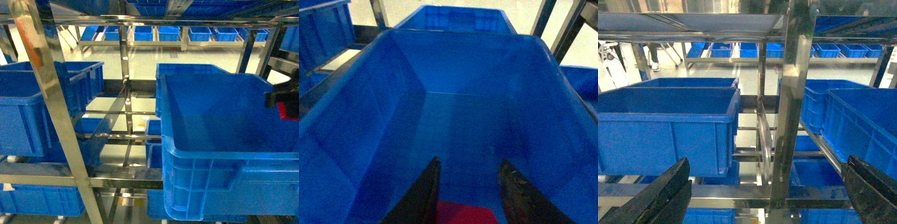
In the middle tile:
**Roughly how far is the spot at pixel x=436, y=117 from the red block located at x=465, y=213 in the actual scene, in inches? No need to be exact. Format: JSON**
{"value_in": 15}

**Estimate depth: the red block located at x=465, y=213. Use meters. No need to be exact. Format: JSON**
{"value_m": 0.08}

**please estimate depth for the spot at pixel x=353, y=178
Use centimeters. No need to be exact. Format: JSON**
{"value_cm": 28}

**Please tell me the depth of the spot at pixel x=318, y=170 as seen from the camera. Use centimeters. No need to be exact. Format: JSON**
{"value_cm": 21}

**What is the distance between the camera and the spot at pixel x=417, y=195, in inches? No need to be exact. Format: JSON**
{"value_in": 3}

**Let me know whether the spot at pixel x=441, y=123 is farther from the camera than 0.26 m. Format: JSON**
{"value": true}

